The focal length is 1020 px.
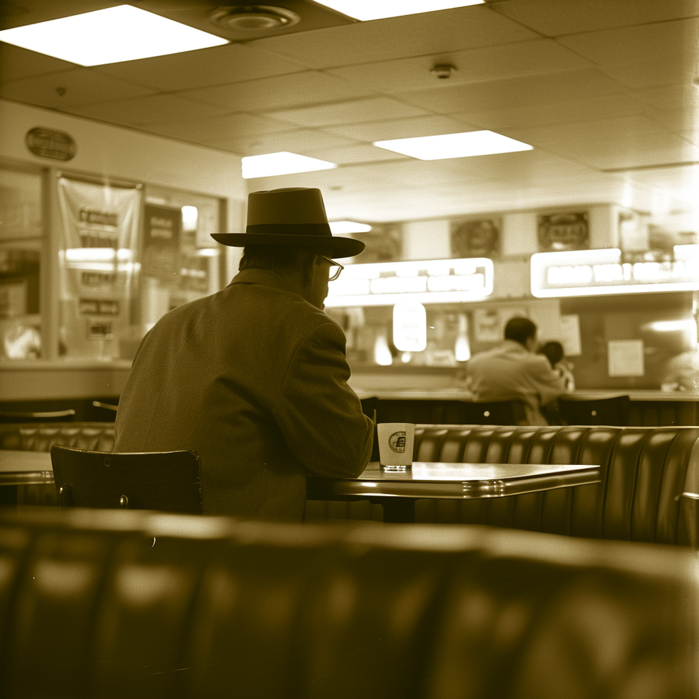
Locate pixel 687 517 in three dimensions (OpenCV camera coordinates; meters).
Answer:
(1.02, 0.51, 3.05)

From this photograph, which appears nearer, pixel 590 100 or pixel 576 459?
pixel 576 459

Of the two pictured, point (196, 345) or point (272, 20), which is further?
point (272, 20)

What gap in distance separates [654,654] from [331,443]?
1495mm

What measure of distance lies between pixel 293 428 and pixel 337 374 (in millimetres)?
164

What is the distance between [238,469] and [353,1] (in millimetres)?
2925

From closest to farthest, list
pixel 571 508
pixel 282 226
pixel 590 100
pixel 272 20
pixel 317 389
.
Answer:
pixel 317 389
pixel 282 226
pixel 571 508
pixel 272 20
pixel 590 100

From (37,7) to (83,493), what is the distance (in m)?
3.24

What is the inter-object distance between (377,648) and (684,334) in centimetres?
952

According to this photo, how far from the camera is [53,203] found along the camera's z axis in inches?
255

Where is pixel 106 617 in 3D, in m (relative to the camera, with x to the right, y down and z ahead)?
(-0.25, 0.27, 1.03)

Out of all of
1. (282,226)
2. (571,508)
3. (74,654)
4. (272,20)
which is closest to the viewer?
(74,654)

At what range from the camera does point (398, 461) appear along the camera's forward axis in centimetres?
264

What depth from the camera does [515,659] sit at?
2.64ft

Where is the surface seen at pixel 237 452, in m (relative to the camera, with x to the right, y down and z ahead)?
(-0.24, 0.22, 2.20)

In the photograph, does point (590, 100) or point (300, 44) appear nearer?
point (300, 44)

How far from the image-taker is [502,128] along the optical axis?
6.99 meters

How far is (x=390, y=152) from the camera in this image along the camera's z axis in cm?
771

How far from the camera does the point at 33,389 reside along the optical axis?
6301 mm

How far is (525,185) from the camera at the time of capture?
9141 mm

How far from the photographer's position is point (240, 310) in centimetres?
229

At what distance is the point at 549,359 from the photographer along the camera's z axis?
335 inches

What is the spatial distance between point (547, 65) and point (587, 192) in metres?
4.12
